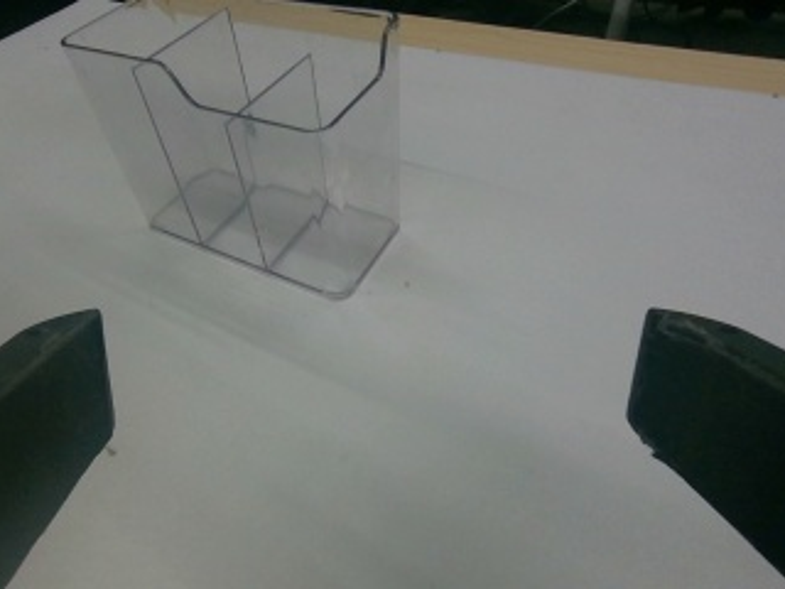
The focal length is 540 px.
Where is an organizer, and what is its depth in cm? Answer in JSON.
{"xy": [285, 185], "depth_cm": 20.0}
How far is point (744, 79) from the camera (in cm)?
34.7
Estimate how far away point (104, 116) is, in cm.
23.3
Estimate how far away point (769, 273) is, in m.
0.218
